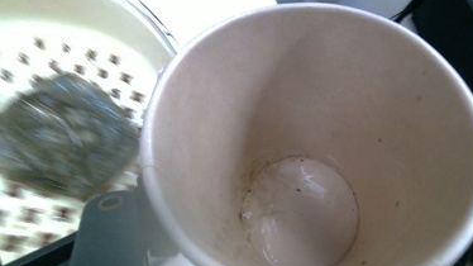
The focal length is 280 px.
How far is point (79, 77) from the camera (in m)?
0.144
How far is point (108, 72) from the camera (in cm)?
15.2
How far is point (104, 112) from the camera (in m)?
0.145
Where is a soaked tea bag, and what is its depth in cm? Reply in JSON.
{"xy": [70, 136], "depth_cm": 13.5}
